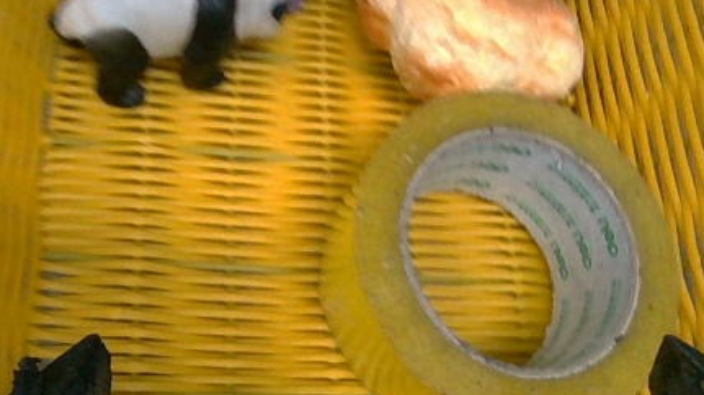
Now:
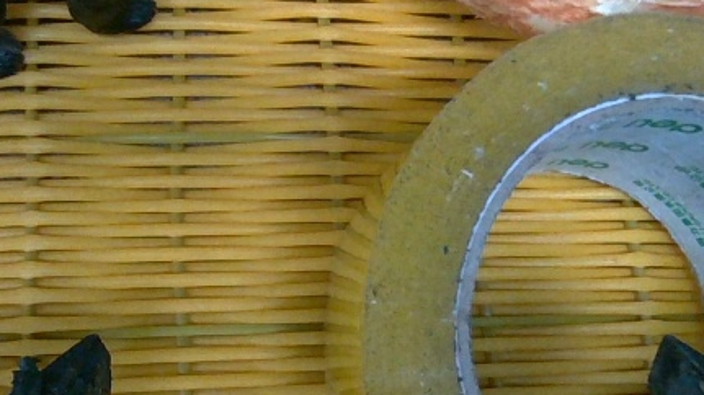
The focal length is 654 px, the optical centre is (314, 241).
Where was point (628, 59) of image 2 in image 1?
[489, 111]
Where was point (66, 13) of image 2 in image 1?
[173, 76]
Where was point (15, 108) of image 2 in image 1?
[137, 127]
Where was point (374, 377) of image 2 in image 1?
[358, 249]
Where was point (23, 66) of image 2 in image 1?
[144, 103]
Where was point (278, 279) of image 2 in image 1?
[290, 241]
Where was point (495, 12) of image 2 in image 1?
[424, 91]
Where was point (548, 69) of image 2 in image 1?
[448, 112]
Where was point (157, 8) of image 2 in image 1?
[223, 78]
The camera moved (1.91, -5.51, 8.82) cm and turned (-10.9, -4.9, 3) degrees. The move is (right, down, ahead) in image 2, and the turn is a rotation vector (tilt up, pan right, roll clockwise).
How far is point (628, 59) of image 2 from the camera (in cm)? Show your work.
Match in image 1: (489, 111)
Lens distortion: small
Corrected for the turn = (489, 111) rotated by (10.9, 4.9, -3) degrees = (552, -43)
Parallax in y = -43 - 59 = -102 px
Pixels from centre = -43 - 241 = -284 px
Depth = (focal length * move down - pixels from centre * move ahead) / parallax = (654 * (-5.51) - (-284) * 8.82) / (-102) = (-3603.54 - (-2504.88)) / (-102) = -1098.66 / (-102) = 10.8 cm
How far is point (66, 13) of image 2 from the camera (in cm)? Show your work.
Match in image 1: (173, 76)
Lens distortion: small
Corrected for the turn = (173, 76) rotated by (10.9, 4.9, -3) degrees = (211, -54)
Parallax in x = 211 - 66 = 145 px
Pixels from centre = 211 - 314 = -103 px
Depth = (focal length * move right - pixels from centre * move ahead) / parallax = (654 * 1.91 - (-103) * 8.82) / 145 = (1249.14 - (-908.46)) / 145 = 2157.6 / 145 = 14.9 cm
